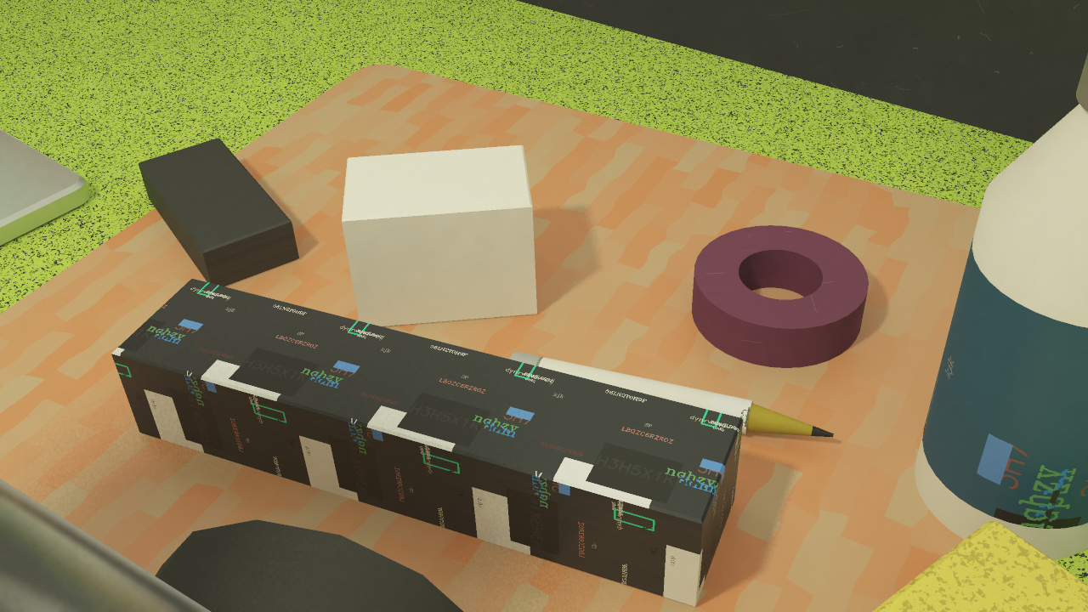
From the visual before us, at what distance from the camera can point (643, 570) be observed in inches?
13.00

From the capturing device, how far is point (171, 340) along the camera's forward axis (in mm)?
376

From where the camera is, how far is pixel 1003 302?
0.299 metres

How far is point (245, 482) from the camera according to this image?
377 millimetres

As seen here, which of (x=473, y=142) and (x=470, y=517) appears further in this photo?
(x=473, y=142)

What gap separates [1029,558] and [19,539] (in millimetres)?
251

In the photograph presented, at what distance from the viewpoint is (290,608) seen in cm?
22.8

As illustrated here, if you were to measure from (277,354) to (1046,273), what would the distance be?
0.234m

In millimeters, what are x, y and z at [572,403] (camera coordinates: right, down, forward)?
(9, 30, 346)

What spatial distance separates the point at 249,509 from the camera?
14.46 inches

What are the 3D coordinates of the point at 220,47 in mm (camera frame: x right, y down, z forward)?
(-188, -150, 644)

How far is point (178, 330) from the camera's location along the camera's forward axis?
0.380 meters

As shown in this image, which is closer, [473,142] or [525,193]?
[525,193]

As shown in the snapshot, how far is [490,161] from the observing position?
0.434 m

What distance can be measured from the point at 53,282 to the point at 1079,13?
50.3cm

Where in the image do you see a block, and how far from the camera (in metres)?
(218, 212), 0.469 metres

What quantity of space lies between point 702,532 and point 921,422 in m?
0.120

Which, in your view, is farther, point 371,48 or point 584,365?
point 371,48
